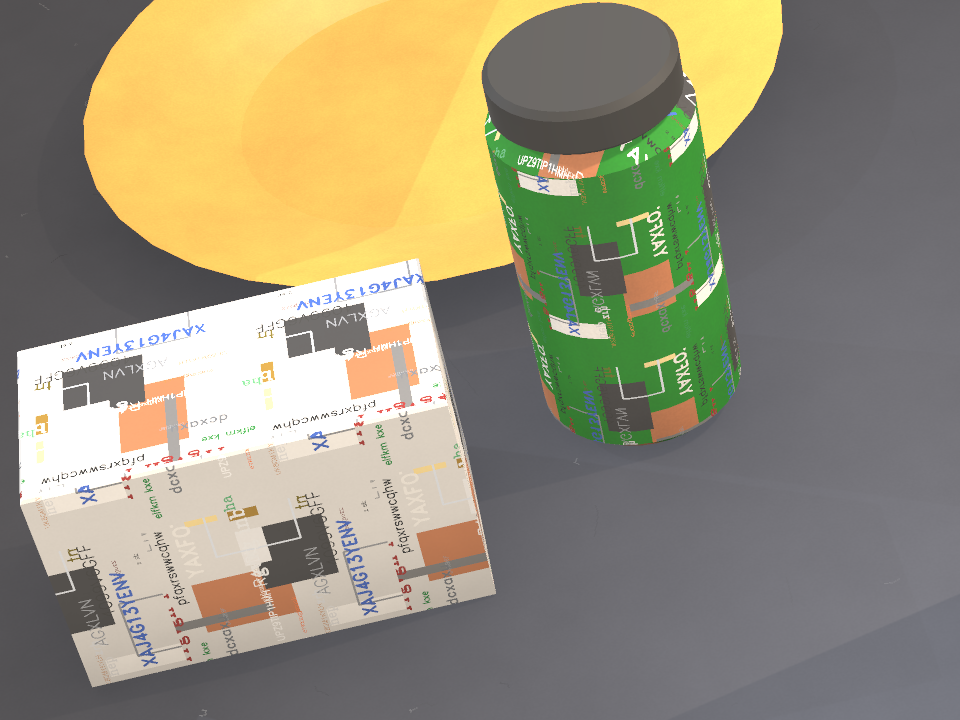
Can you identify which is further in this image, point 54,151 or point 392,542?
point 54,151

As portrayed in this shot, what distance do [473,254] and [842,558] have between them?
0.18 metres

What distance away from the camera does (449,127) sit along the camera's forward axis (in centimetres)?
101.9

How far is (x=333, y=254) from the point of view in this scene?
3.156 feet

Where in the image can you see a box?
(249,474)

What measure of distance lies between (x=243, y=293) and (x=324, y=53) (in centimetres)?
13.2

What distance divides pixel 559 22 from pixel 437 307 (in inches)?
5.77

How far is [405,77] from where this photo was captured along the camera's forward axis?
41.24 inches

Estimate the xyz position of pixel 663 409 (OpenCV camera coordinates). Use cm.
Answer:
(5.5, 1.5, 86.6)

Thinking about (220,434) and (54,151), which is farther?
(54,151)

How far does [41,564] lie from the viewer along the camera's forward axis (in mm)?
892

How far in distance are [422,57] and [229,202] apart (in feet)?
0.33

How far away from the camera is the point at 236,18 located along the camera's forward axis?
1083mm

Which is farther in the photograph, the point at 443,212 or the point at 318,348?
the point at 443,212

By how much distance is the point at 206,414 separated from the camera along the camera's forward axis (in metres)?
0.81

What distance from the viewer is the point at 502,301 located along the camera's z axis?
0.95 meters

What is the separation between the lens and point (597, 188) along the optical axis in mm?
811

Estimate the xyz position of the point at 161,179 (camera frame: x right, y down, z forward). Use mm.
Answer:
(-111, -63, 1009)
